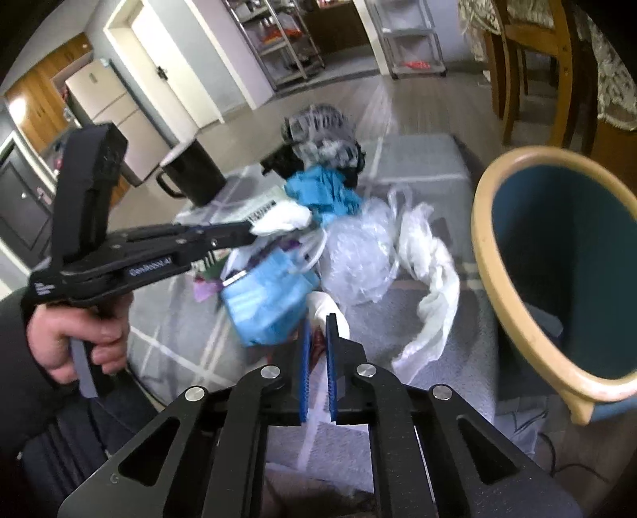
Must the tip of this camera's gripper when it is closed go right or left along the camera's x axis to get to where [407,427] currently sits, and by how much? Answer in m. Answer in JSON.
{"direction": "right", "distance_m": 0.023}

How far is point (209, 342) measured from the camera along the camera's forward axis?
22.9 centimetres

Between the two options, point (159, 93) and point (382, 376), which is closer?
point (382, 376)

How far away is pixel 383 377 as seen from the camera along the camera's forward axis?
74 mm

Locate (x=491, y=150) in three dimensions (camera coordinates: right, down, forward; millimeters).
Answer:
(517, -338, 548)

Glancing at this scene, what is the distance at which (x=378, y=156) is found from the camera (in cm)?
30.0

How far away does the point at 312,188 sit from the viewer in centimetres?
19.0

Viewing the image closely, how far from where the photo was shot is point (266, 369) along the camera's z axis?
0.262 feet

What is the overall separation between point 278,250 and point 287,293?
4.0cm

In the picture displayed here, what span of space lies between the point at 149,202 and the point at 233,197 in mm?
1628

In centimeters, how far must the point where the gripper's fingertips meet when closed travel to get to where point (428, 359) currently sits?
7.0

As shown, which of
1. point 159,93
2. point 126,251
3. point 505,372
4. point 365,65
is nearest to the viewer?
point 126,251

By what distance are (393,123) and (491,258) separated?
2.831 feet

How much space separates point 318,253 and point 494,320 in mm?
141

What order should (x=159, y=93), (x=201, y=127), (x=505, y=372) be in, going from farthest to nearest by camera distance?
(x=201, y=127) → (x=159, y=93) → (x=505, y=372)

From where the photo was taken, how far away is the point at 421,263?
165 mm

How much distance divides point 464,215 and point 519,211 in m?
0.106

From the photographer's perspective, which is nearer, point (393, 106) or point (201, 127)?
point (393, 106)

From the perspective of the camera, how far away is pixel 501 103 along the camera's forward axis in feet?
1.838

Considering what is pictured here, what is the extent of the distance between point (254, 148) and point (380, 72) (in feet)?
3.518

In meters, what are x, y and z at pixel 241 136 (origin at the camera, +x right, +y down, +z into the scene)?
(-0.516, -0.843, 1.415)

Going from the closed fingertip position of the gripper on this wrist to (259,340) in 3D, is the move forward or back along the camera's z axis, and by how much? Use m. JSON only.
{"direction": "forward", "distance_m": 0.049}

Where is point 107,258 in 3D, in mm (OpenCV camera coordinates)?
(-111, -2, 93)

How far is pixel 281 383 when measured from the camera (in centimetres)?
7.7

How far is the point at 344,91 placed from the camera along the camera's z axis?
123.9 centimetres

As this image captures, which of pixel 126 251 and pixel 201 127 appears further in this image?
pixel 201 127

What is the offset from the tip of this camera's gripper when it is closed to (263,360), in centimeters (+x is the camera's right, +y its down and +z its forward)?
(-4.9, 4.7, 6.8)
